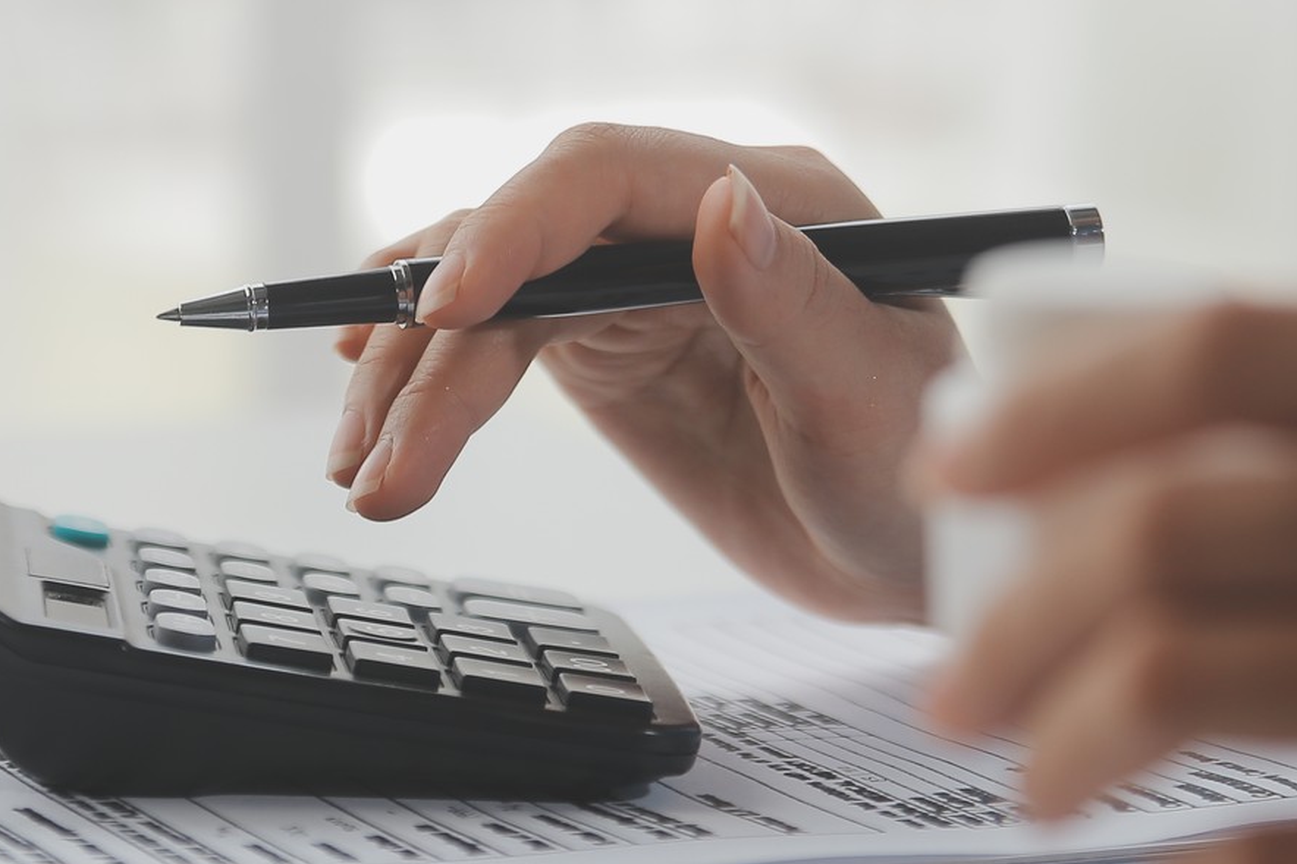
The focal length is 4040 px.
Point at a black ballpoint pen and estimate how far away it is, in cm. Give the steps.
Position in the image: (660, 275)
Edge pixels: (162, 317), (1101, 232)
Apparent size = sqrt((1101 - 162)^2 + (317 - 232)^2) = 943 px
Actual size ≈ 16.2 cm
Distance = focal length * actual size / apparent size = 4040 * 16.2 / 943 = 69.4 cm
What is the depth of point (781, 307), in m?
0.70
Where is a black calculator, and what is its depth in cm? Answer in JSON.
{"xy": [229, 649], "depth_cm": 58.8}
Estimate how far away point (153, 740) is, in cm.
58.3
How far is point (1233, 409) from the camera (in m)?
0.42
